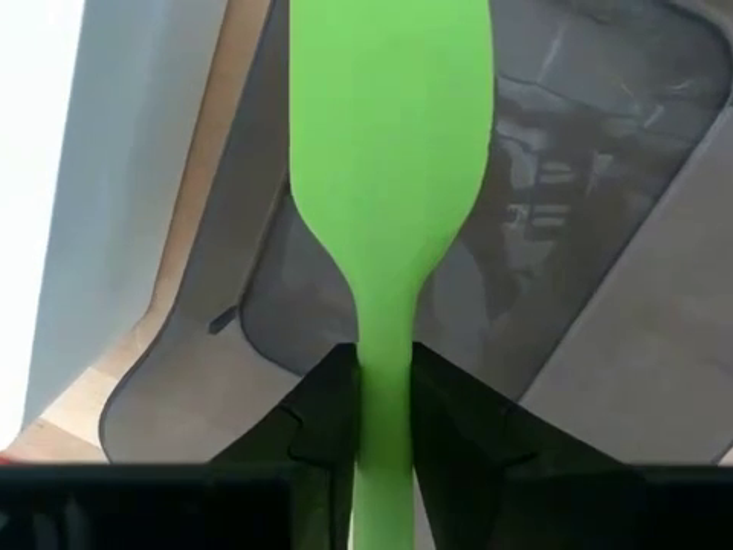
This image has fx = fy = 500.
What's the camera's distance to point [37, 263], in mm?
~125 mm
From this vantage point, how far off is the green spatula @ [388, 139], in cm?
~9.3 cm
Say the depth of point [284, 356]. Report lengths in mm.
~223 mm
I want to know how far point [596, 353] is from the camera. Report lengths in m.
~0.198 m
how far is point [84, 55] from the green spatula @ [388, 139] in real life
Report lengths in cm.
~7.5 cm
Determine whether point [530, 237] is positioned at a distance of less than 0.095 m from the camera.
no
